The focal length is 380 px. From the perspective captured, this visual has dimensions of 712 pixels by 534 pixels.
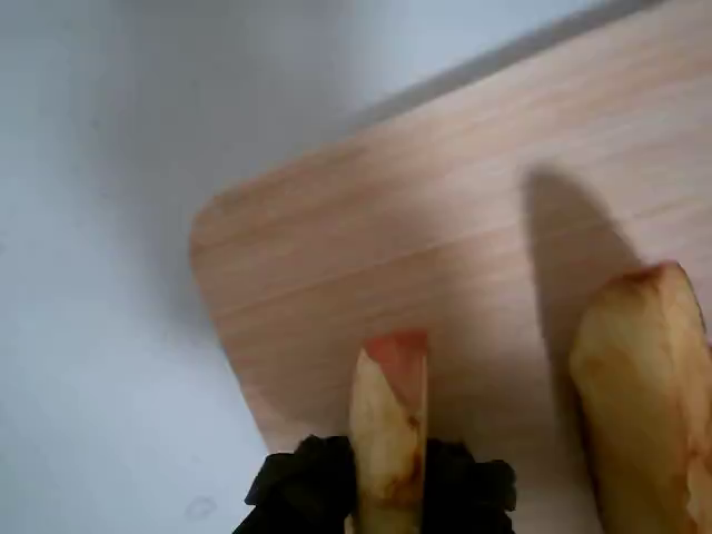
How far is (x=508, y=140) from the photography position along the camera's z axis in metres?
0.094

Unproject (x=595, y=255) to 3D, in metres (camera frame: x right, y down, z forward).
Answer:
(0.067, -0.009, 0.096)

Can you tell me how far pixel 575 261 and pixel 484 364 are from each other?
1.37 inches

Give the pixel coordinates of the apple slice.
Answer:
(389,435)

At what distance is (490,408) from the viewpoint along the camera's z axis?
4.33 inches

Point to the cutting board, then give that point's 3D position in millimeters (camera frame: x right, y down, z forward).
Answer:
(445, 223), at (32, -18, 102)

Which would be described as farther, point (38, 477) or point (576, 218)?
point (38, 477)

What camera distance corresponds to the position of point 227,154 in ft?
0.378

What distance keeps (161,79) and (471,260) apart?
103 millimetres

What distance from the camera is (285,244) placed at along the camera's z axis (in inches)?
4.46

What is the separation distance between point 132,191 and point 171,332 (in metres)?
0.048

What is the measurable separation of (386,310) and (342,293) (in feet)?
0.045

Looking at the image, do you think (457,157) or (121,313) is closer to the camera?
(457,157)

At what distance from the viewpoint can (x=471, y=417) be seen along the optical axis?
11.2 centimetres

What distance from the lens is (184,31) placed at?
109 millimetres

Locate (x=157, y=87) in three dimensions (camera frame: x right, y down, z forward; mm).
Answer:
(-50, -61, 115)

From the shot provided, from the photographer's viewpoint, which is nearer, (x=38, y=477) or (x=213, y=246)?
(x=213, y=246)

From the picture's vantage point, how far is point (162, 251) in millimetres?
128

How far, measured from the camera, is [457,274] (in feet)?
0.340
